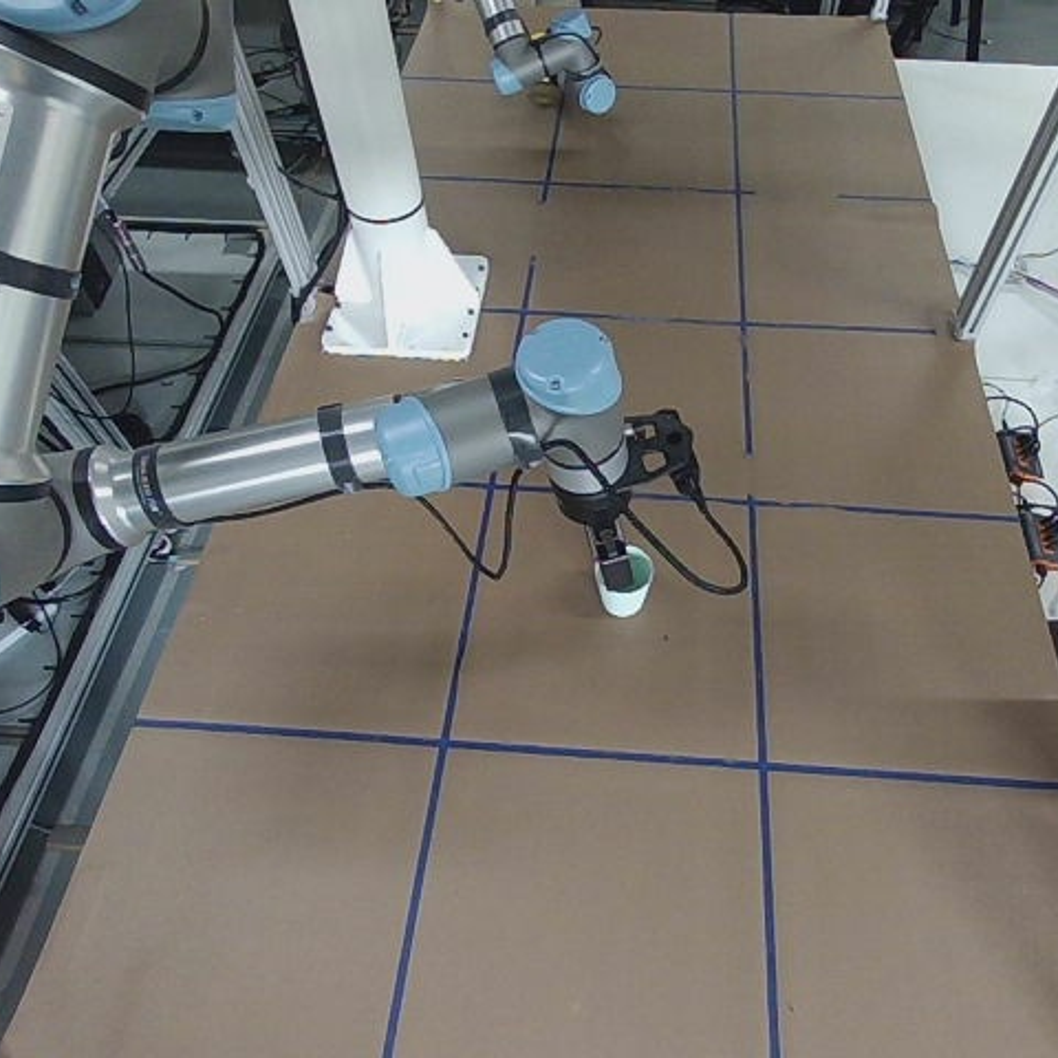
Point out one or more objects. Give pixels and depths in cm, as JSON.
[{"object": "aluminium frame post", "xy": [1052, 164], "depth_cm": 114.8}, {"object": "white mounting column", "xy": [395, 287], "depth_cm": 136.0}]
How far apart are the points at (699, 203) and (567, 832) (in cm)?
127.5
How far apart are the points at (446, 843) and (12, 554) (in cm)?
56.5
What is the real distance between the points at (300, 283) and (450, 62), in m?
0.934
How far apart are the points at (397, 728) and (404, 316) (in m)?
0.727
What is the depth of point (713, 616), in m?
1.127
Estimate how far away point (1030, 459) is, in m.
1.377
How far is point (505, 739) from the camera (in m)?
1.027
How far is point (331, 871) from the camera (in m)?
0.937
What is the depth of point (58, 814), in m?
1.793
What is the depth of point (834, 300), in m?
1.505
